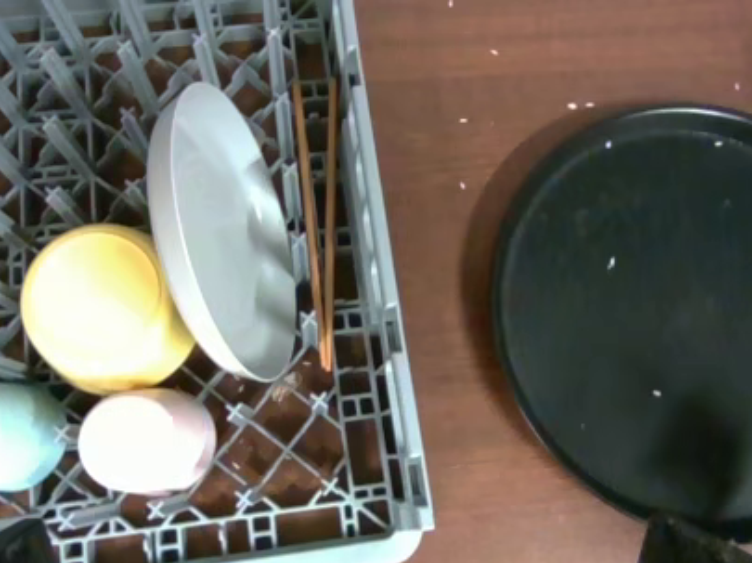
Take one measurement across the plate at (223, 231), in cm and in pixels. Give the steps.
Physical size ≈ 16.8 cm
Edges: (175, 99), (269, 381)
Size in the image = √((269 − 175)² + (381 − 99)²) = 297 px
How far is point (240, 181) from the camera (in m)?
0.43
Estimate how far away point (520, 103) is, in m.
0.54
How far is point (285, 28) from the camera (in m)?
0.51
